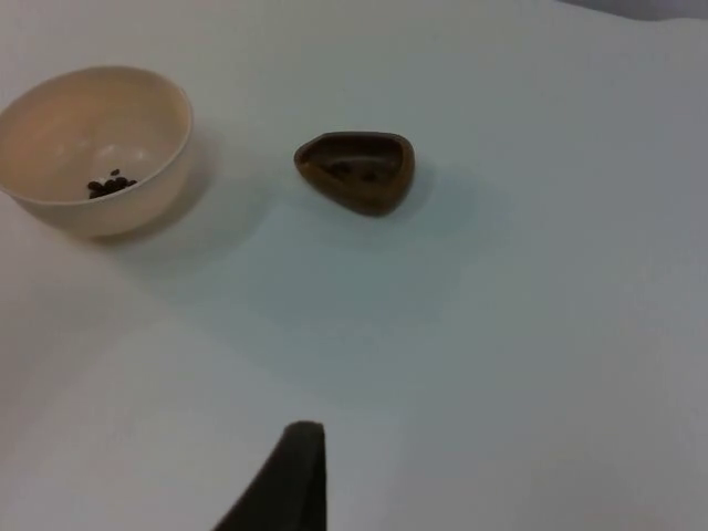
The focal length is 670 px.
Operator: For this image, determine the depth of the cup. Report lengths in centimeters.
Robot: 51.6
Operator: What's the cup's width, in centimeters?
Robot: 8.6
